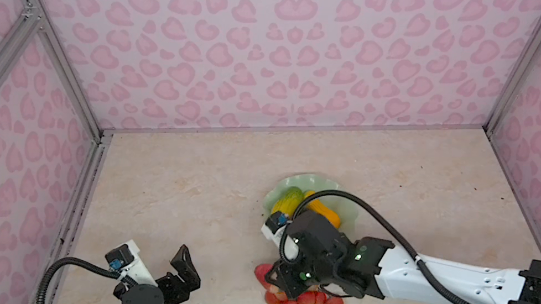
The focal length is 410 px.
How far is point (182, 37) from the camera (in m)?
1.04
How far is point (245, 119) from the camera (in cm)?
123.8
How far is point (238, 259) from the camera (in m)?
0.98
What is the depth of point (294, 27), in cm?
102.6
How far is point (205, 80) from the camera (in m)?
1.14
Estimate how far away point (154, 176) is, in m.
1.14
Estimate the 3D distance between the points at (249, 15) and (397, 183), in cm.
57.5
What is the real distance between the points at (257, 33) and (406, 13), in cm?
36.3
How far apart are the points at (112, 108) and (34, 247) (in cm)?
43.7
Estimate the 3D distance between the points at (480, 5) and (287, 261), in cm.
76.6
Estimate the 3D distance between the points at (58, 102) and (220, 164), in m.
0.46
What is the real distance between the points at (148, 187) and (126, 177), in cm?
8.0
